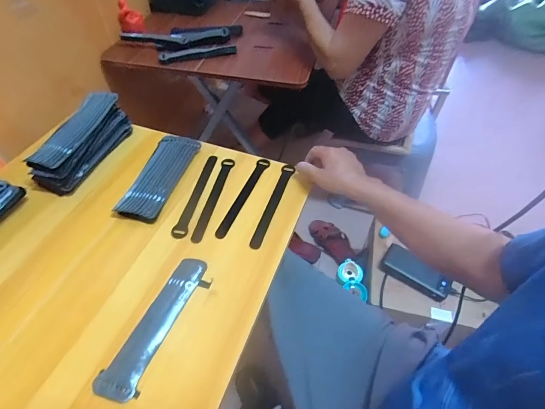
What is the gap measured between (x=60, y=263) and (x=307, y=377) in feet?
1.543

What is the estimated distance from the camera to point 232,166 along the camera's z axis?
0.638 metres

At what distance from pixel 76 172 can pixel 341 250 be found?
0.783 meters

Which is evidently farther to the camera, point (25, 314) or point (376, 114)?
point (376, 114)

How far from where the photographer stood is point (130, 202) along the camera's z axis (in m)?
0.562

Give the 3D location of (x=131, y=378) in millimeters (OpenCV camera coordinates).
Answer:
(-175, 217, 403)

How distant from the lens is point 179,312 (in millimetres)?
453

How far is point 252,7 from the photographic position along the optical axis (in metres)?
0.959

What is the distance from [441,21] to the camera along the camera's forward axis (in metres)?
0.669

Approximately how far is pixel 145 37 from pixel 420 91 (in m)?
0.728

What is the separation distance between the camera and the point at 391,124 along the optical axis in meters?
0.845

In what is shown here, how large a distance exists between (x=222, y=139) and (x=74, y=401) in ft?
2.724

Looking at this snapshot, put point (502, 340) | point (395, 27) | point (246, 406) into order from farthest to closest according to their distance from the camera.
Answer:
1. point (246, 406)
2. point (395, 27)
3. point (502, 340)

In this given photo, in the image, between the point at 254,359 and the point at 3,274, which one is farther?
the point at 254,359

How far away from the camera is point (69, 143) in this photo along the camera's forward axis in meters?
0.582

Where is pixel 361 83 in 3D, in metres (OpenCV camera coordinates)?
(0.225, -0.306, 0.819)

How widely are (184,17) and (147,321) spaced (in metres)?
1.014

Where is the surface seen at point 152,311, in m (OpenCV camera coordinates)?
(-0.172, 0.153, 0.464)

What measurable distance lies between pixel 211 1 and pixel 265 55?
1.080ft

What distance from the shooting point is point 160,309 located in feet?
1.514

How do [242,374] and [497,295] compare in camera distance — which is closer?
[497,295]

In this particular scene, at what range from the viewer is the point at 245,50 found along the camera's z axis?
88.0 cm

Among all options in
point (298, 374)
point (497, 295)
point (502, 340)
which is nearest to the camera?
point (502, 340)
